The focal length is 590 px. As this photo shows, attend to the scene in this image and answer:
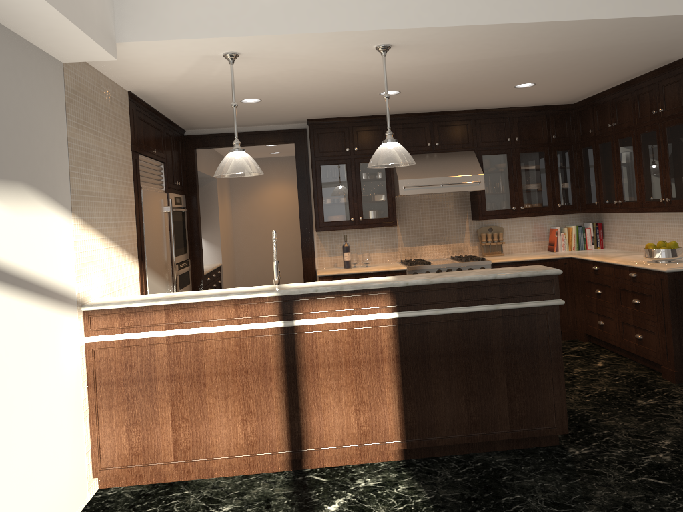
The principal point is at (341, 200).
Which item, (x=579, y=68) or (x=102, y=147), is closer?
(x=102, y=147)

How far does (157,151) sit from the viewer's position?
5442mm

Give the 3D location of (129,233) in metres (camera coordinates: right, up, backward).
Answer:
(-1.59, -0.24, -4.40)

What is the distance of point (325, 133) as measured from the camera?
21.5 feet

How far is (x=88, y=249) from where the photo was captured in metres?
3.56

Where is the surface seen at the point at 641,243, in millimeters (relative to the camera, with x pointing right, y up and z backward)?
(3104, -448, -6096)

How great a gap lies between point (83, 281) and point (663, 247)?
4565mm

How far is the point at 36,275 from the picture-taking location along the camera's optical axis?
2866 mm

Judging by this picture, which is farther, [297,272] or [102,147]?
[297,272]

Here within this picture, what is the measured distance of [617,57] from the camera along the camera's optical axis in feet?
15.1

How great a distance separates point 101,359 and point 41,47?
5.79ft

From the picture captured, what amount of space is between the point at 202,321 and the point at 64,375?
76cm

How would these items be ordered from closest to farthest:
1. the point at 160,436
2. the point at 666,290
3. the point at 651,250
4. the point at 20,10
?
1. the point at 20,10
2. the point at 160,436
3. the point at 666,290
4. the point at 651,250

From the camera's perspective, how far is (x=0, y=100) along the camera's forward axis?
2.63 m

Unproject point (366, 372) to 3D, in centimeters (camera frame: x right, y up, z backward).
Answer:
(15, -103, -351)

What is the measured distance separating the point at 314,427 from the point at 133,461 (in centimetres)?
106

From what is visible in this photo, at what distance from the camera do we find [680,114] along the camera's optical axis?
4.87 m

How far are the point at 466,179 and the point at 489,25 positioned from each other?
9.66ft

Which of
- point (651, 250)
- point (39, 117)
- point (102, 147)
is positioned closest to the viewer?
point (39, 117)

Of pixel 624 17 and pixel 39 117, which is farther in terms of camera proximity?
pixel 624 17

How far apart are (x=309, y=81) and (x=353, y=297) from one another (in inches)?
77.4

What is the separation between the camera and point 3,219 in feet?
8.48

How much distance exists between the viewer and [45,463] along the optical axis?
2831 mm
